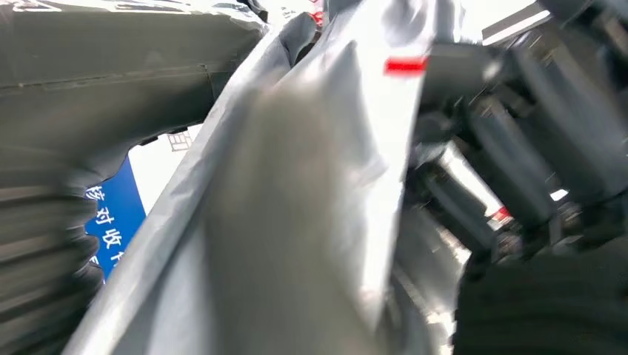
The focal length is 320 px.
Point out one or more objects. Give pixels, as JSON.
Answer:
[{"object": "package", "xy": [297, 206]}]

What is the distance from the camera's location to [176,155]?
1.060ft
